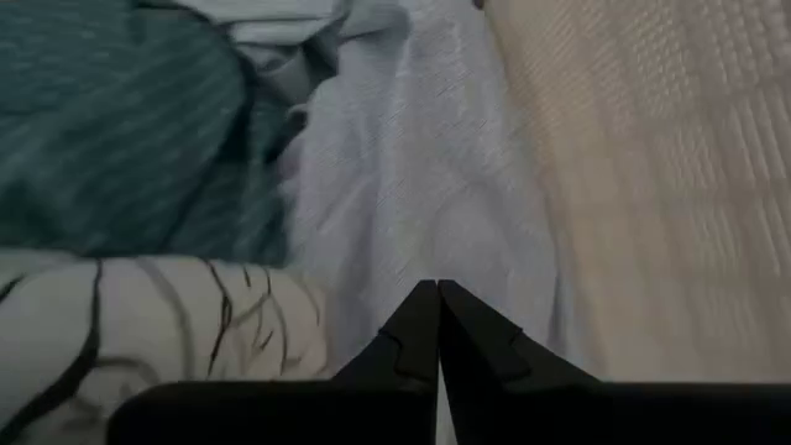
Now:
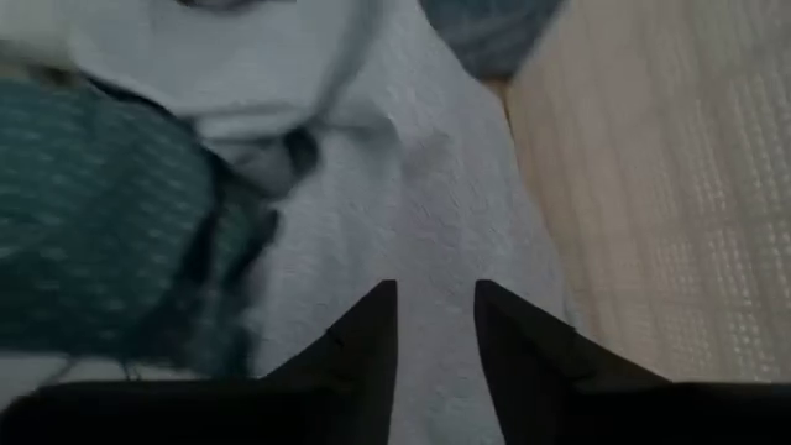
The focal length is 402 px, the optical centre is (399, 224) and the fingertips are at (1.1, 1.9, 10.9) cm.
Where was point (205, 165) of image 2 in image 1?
[238, 67]
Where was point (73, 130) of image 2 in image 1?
[125, 31]
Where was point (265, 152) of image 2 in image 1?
[289, 59]
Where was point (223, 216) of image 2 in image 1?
[255, 111]
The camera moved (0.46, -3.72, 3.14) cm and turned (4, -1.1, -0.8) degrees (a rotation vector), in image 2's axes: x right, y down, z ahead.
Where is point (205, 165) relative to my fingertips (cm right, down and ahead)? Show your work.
Same point in image 1: (238, 67)
Lens distortion: small
Without the rotation = (238, 67) rotated by (-4, 1.1, 0.8) degrees = (253, 97)
Parallax in y = 97 - 165 = -68 px
Pixels from centre = 97 - 224 = -127 px
Depth = (focal length * move down - pixels from centre * move ahead) / parallax = (402 * (-3.72) - (-127) * 3.14) / (-68) = (-1495.44 - (-398.78)) / (-68) = -1096.66 / (-68) = 16.1 cm
Right of the camera = (x - centre x) * depth / focal length = (205 - 399) * 16.1 / 402 = -7.8 cm
Down from the camera = (y - centre y) * depth / focal length = (165 - 224) * 16.1 / 402 = -2.4 cm
From the fingertips = (right, down, depth) - fingertips = (-7.8, -2.4, 16.1) - (1.1, 1.9, 10.9) = (-8.9, -4.3, 5.2) cm
Between the fingers? no
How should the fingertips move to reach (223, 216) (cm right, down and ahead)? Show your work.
Same point in image 1: (255, 111)
Lens distortion: small
Without the rotation = (255, 111) rotated by (-4, 1.1, 0.8) degrees = (267, 139)
Parallax in y = 139 - 216 = -77 px
Pixels from centre = 139 - 224 = -85 px
Depth = (focal length * move down - pixels from centre * move ahead) / parallax = (402 * (-3.72) - (-85) * 3.14) / (-77) = (-1495.44 - (-266.9)) / (-77) = -1228.54 / (-77) = 16.0 cm
Right of the camera = (x - centre x) * depth / focal length = (223 - 399) * 16.0 / 402 = -7.0 cm
Down from the camera = (y - centre y) * depth / focal length = (216 - 224) * 16.0 / 402 = -0.3 cm
From the fingertips = (right, down, depth) - fingertips = (-7.0, -0.3, 16.0) - (1.1, 1.9, 10.9) = (-8.1, -2.2, 5.1) cm
Between the fingers? no
